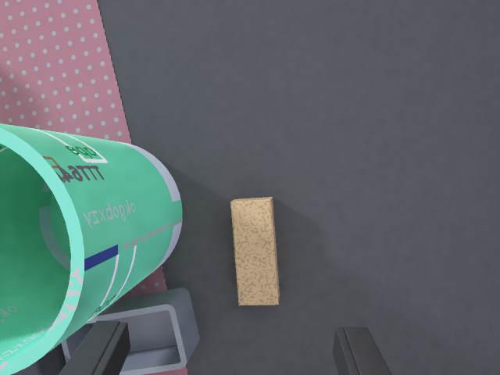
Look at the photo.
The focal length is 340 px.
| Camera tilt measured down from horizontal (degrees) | 82 deg |
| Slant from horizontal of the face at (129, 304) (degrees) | 90 deg |
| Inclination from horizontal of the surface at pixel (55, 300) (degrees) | 90 deg |
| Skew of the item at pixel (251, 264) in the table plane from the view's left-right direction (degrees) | 86 deg |
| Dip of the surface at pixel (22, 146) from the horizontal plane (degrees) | 1 deg |
